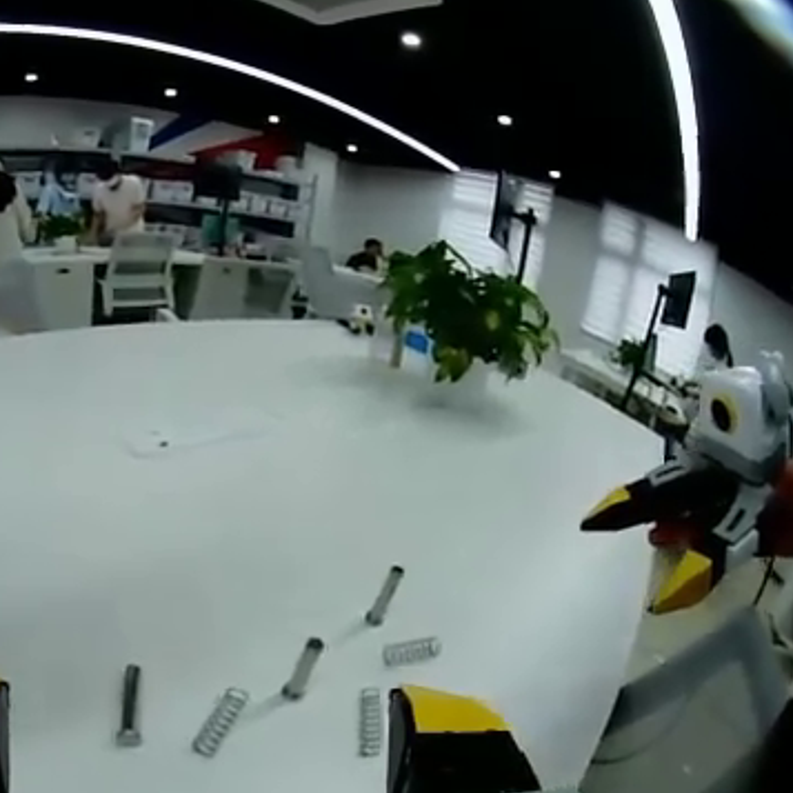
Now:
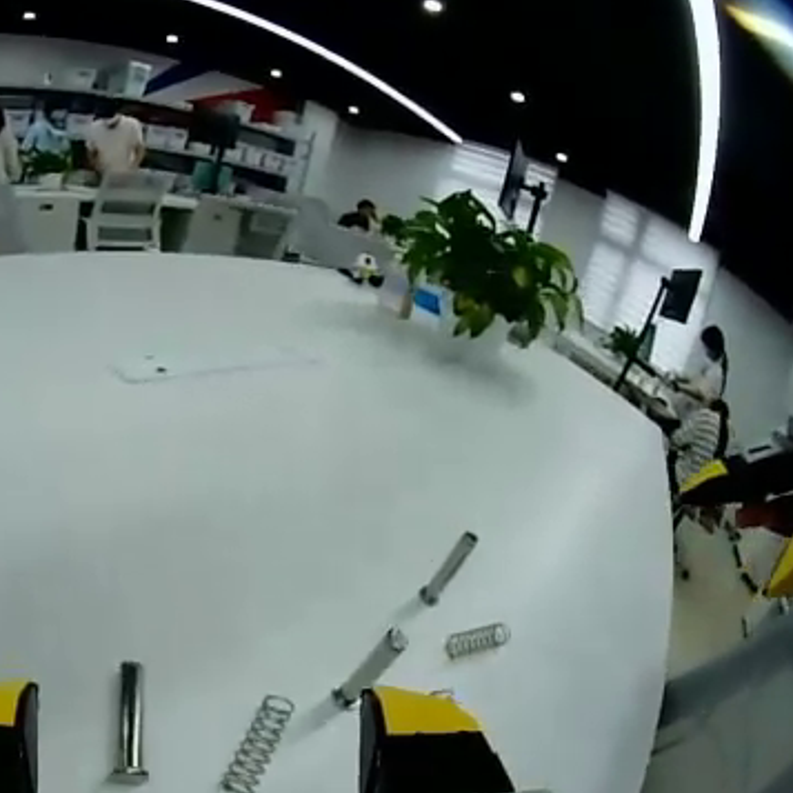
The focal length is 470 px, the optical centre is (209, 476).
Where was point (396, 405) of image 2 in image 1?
[372, 456]
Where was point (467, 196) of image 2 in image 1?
[442, 246]
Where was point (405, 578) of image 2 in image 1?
[358, 604]
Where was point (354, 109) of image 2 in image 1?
[352, 148]
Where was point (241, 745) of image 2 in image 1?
[207, 721]
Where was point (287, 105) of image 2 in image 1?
[287, 150]
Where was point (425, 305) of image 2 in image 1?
[418, 347]
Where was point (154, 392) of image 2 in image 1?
[158, 463]
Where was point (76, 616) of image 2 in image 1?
[95, 635]
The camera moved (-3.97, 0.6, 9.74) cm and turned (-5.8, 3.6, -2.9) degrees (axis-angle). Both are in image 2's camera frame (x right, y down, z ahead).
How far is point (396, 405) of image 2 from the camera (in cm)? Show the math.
Same point in image 1: (372, 456)
Lens distortion: too large to triangulate
Estimated depth ≈ 55.0 cm
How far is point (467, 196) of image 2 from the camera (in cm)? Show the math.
Same point in image 1: (442, 246)
Lens distortion: too large to triangulate
Estimated depth ≈ 69.7 cm
